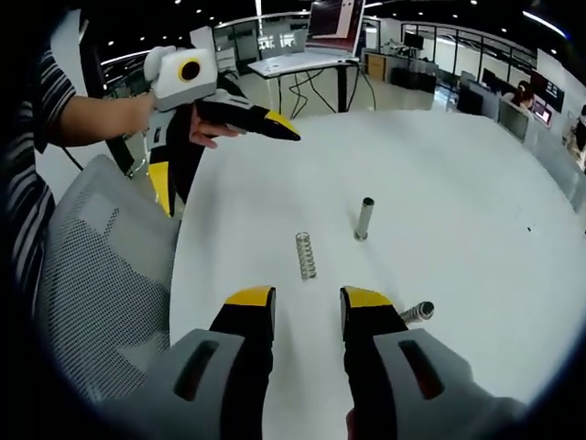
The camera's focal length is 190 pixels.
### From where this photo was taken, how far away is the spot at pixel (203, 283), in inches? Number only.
7.7

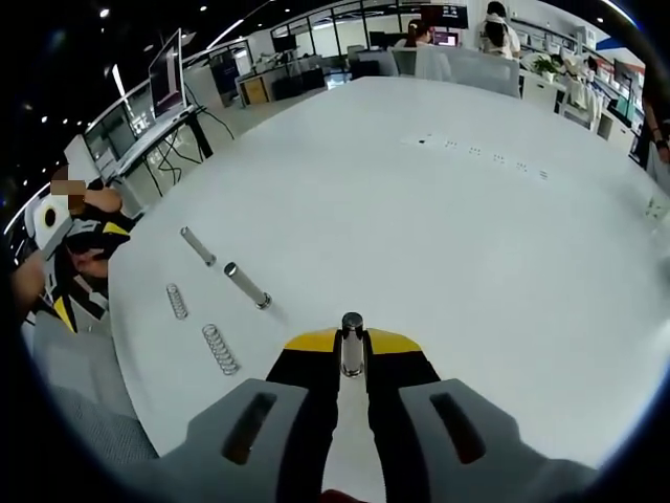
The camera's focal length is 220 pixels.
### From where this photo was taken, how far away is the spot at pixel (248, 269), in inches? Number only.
9.1

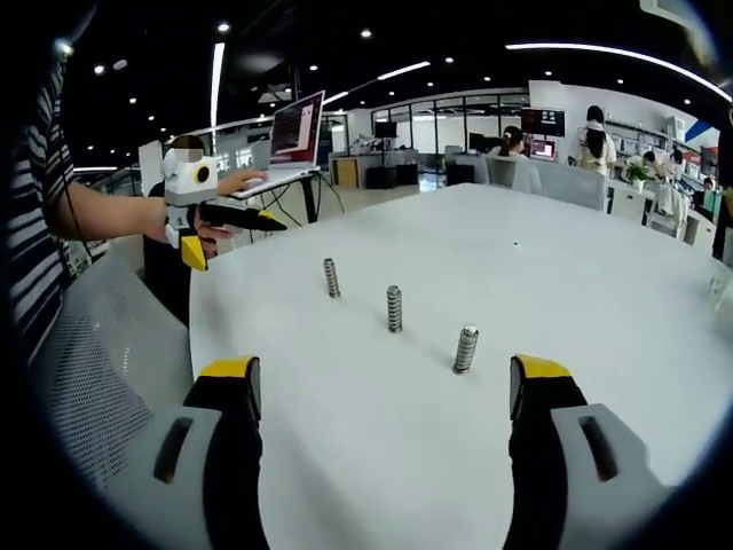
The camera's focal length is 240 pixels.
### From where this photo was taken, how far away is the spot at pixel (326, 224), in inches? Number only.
31.1

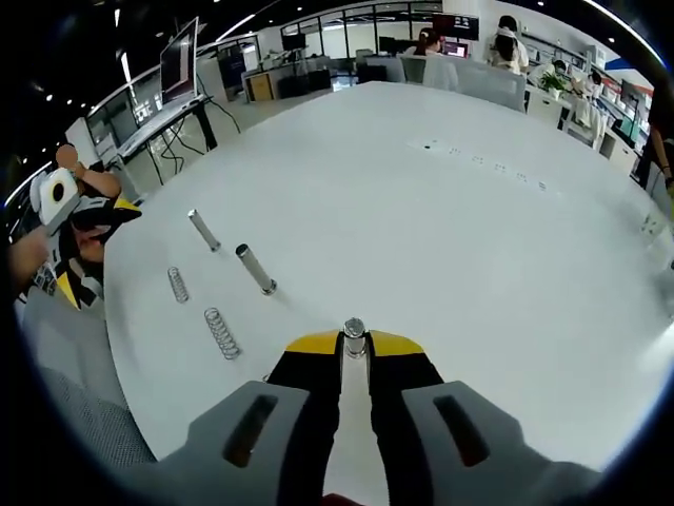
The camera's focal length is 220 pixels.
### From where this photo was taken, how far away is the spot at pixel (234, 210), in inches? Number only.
12.2

